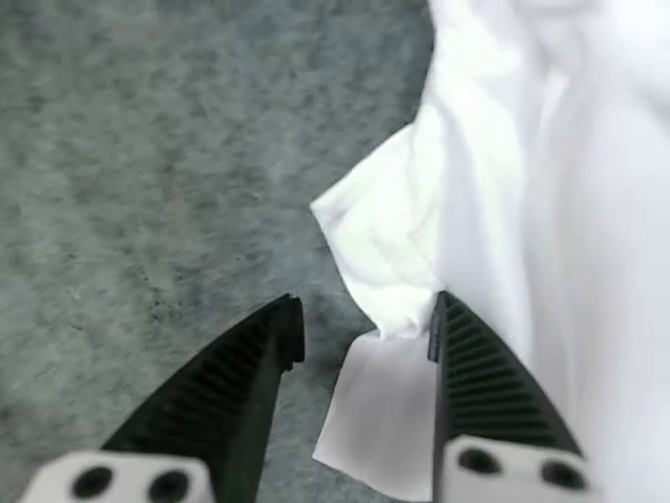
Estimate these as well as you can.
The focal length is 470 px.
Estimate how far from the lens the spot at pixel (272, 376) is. Approximately 4.5 in.
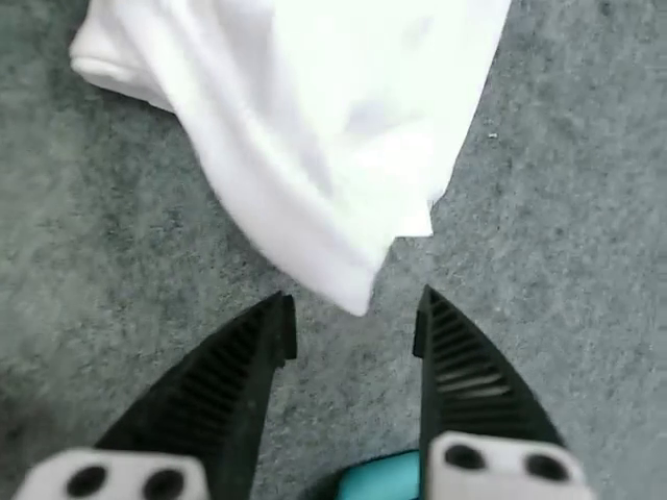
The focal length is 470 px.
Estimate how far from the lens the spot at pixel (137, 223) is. Approximately 5.8 in.
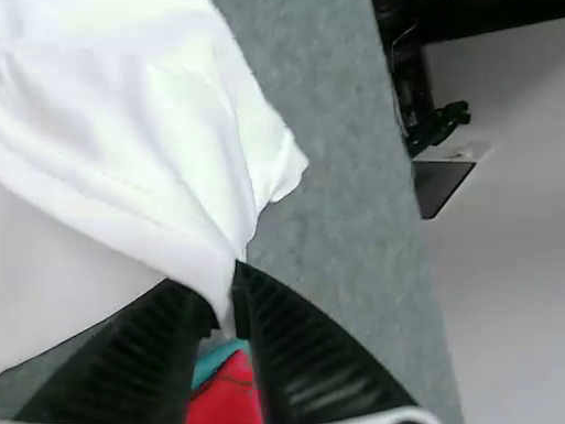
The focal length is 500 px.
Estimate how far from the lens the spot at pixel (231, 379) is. Approximately 11.3 in.
